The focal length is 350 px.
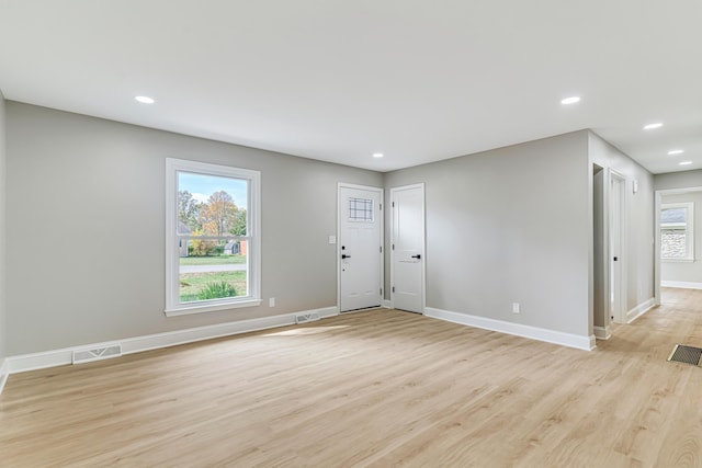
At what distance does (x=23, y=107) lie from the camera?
3.29 m

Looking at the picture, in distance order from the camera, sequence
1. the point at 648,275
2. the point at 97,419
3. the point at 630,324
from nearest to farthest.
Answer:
1. the point at 97,419
2. the point at 630,324
3. the point at 648,275

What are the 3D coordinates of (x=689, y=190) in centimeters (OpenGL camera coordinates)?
(619, 80, -635)

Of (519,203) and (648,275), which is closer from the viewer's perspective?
(519,203)

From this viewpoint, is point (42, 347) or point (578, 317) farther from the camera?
point (578, 317)

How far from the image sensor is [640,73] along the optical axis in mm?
2664

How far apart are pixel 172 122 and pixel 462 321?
4632 millimetres

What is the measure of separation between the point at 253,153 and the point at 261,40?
107 inches

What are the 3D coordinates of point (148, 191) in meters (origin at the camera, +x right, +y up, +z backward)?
(-2.31, 0.49, -3.96)

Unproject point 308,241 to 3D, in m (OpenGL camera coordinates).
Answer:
(-0.66, -0.12, -5.43)

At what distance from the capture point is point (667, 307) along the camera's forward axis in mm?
6312

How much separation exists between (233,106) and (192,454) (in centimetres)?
285

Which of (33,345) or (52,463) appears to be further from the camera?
(33,345)

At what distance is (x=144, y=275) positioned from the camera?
392cm

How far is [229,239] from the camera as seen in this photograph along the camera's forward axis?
15.2ft

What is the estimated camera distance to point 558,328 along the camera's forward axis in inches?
163

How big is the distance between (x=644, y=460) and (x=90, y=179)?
503 centimetres

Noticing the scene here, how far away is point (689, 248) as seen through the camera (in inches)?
328

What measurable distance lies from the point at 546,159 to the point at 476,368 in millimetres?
2704

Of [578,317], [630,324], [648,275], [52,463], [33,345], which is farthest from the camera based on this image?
[648,275]

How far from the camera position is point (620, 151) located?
16.3 ft

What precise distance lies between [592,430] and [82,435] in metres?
3.29

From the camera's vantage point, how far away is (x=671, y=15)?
1977 millimetres
